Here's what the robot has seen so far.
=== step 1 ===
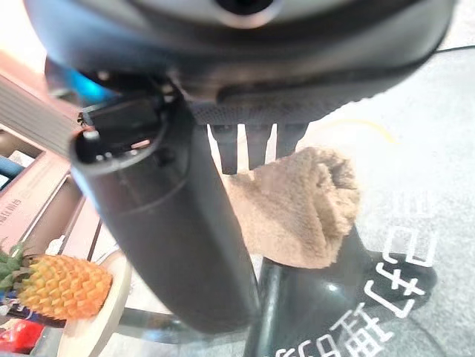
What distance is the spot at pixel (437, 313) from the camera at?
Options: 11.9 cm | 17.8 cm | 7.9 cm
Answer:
11.9 cm
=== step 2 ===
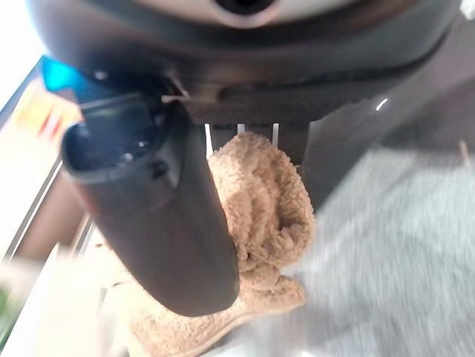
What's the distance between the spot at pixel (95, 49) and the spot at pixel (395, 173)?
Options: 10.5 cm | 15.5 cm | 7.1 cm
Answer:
15.5 cm
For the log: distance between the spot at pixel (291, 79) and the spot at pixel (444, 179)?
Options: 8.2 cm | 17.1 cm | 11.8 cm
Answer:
11.8 cm
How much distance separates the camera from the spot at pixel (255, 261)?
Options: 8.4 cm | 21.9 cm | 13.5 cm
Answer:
8.4 cm
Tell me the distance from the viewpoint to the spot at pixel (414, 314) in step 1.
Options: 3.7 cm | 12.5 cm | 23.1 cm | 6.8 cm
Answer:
12.5 cm
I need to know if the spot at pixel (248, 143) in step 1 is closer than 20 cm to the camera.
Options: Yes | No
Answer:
Yes
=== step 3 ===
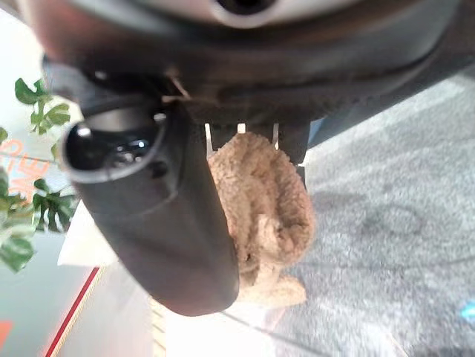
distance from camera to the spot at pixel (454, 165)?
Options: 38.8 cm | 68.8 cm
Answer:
38.8 cm
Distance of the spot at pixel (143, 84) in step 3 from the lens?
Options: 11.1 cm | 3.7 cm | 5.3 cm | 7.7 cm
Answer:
5.3 cm
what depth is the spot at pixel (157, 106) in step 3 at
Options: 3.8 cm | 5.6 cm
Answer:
5.6 cm
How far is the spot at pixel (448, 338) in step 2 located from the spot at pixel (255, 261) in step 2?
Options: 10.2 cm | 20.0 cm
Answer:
10.2 cm
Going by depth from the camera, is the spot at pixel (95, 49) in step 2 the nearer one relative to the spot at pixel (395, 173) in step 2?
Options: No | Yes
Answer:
Yes
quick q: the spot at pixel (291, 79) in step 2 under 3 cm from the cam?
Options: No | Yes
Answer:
No
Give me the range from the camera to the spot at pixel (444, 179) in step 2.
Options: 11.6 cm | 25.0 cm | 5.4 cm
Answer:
11.6 cm
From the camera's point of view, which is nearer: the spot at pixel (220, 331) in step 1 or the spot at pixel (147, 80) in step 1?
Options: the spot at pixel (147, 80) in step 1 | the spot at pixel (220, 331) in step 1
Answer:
the spot at pixel (147, 80) in step 1
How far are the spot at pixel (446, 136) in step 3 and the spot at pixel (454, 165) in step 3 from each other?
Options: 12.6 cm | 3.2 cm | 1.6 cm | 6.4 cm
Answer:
6.4 cm
